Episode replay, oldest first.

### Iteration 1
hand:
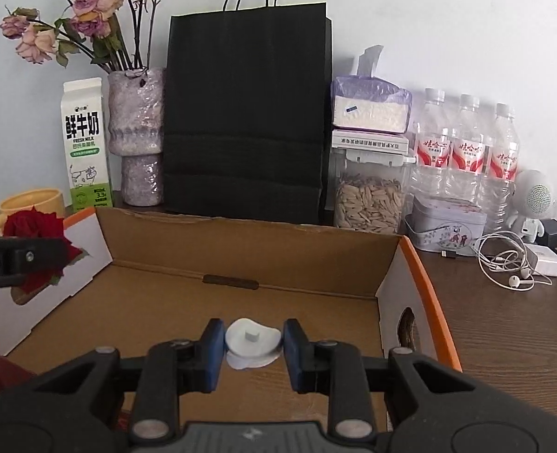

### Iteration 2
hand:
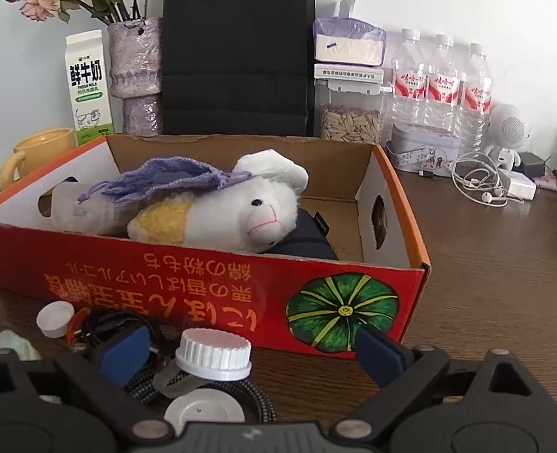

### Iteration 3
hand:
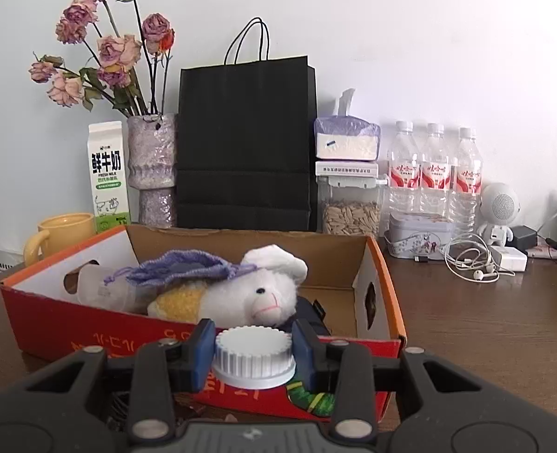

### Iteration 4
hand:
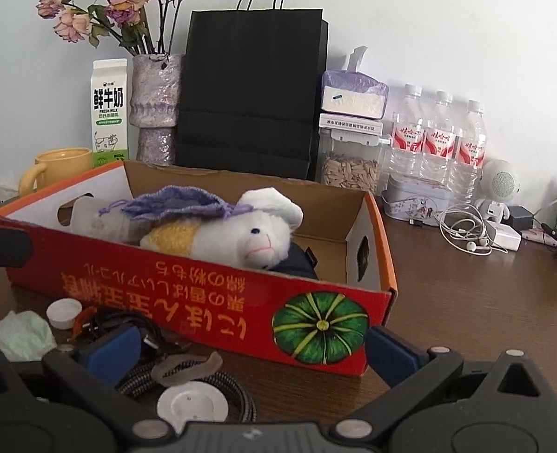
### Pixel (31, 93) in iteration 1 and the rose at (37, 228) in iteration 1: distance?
About 0.791 metres apart.

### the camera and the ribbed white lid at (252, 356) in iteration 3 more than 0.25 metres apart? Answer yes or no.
No.

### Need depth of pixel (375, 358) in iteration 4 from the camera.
Roughly 0.117 metres.

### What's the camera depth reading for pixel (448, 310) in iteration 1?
That's 0.315 metres.

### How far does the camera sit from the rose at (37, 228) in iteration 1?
Roughly 0.167 metres from the viewpoint.

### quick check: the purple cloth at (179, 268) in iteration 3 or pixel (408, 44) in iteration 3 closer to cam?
Closer: the purple cloth at (179, 268) in iteration 3

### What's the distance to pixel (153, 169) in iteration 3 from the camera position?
It's 0.628 metres away.

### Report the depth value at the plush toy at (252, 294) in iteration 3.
0.248 metres from the camera.

